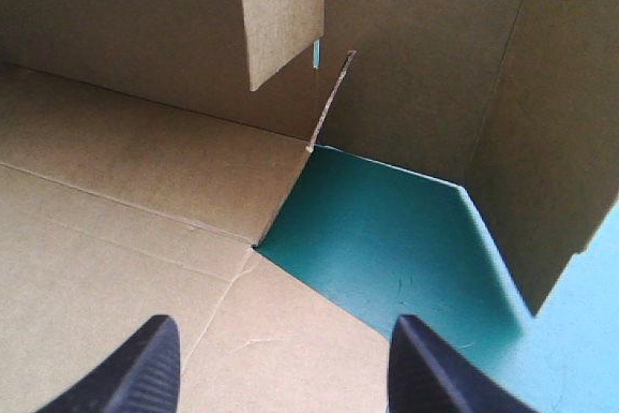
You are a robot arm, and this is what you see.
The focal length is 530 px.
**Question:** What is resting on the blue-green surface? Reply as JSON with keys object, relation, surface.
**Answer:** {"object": "brown cardboard", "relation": "on", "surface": "blue-green surface"}

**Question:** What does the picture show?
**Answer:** A close view of brown cardboard panels and flaps over a blue-green surface, with two dark gripper fingertips at the bottom edge.

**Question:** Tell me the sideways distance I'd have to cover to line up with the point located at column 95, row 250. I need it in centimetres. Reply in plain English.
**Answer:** Looks like 10.8 cm left.

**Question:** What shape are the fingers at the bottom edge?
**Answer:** They are tapered, with blunt, rounded tips.

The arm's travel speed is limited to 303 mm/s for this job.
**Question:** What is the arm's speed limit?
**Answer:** The arm's speed limit is 303 mm/s.

